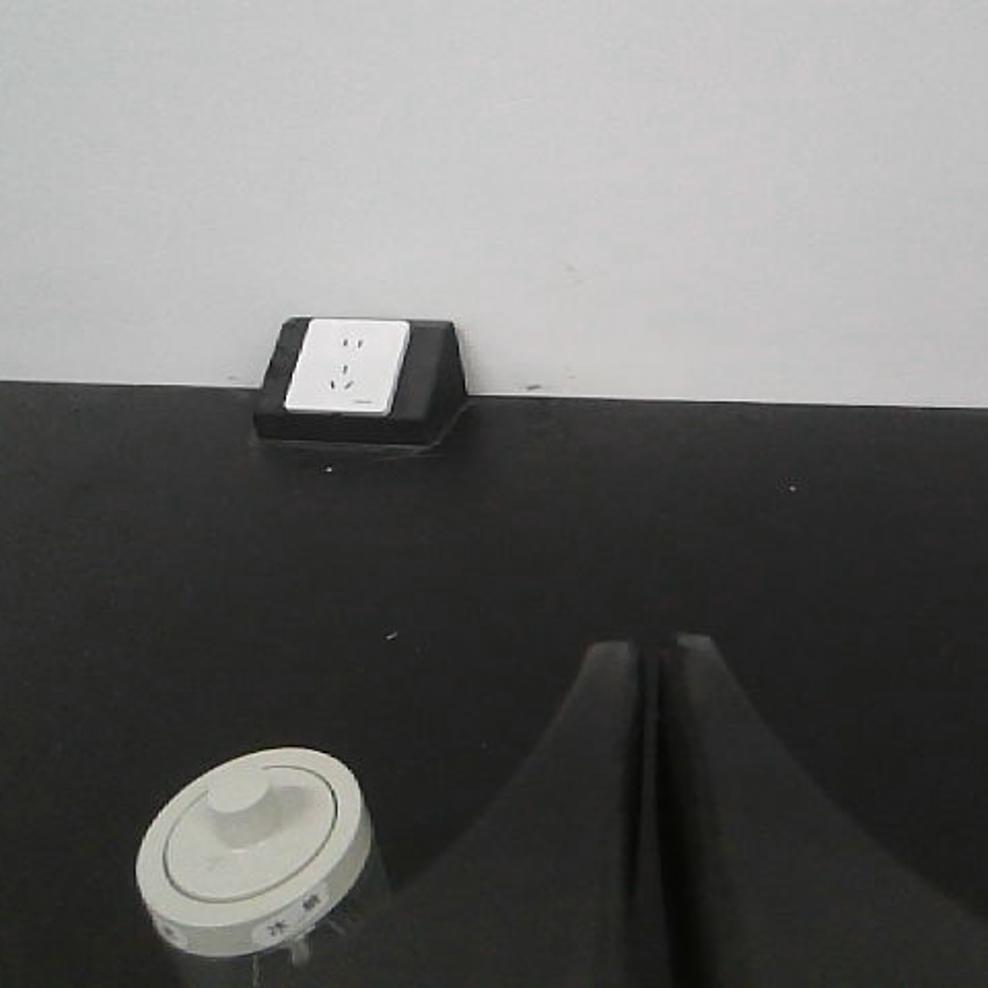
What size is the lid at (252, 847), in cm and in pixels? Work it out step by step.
Real size: about 6.6 cm
Endpoints: (214, 771), (296, 935)
Size in pixels = sqrt((296 - 214)^2 + (935 - 771)^2) = 183 px
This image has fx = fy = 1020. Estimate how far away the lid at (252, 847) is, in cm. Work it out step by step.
Depth = focal length * real size / size in pixels = 1020 * 6.6 / 183 = 36.8 cm
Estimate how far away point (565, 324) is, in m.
0.832
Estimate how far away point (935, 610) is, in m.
0.594
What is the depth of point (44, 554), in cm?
69.0
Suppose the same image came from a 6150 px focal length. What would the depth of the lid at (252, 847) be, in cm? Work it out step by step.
Depth = focal length * real size / size in pixels = 6150 * 6.6 / 183 = 221.8 cm
